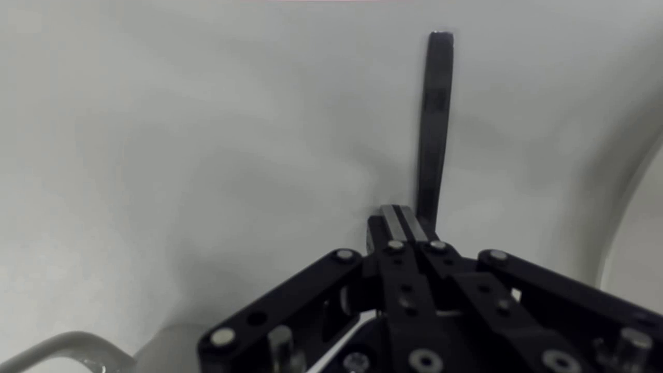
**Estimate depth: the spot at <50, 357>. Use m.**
Its depth is about 0.136m.

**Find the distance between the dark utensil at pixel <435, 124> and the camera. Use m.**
0.157m.

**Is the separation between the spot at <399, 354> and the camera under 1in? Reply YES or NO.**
NO.

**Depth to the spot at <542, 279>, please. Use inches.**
4.2in or so.

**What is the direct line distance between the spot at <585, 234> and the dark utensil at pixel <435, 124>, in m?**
Somewhere around 0.090m.

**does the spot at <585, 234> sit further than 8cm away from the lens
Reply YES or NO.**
YES.

